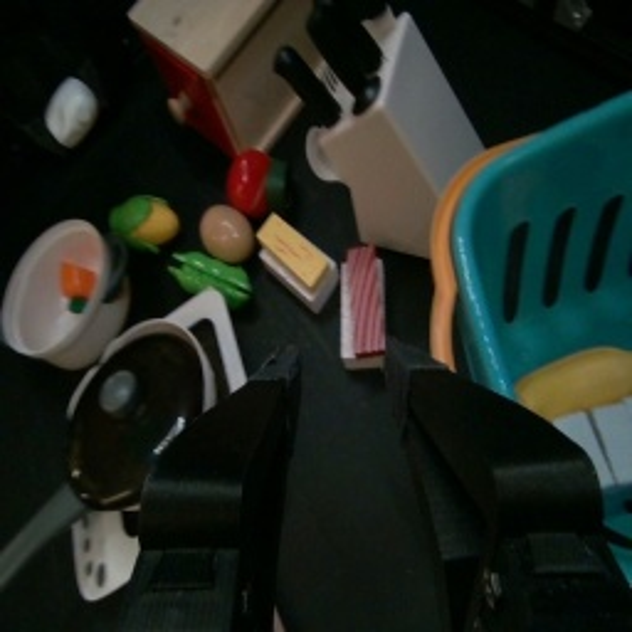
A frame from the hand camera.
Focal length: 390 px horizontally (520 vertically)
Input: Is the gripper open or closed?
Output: It is open.
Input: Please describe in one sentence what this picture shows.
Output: A black gripper reaches over a dark surface holding toy food, a pan with a dark lid, a white pot, a knife block, a wooden box with a red front and a teal basket.
Input: Estimate the true distance between the teal basket at (549, 235) and the point at (132, 430). Tell me briefly.
Output: Roughly 31.1 cm in a straight line.
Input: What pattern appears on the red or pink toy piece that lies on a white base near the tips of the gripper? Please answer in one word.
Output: Stripes
Input: am i right that the point at (591, 499) is further from camera than the teal basket at (549, 235)
Output: No.
Input: Between the point at (460, 601) and the point at (240, 275), which is at greater depth? Answer in a sentence.
Output: The point at (240, 275) is the more distant one.
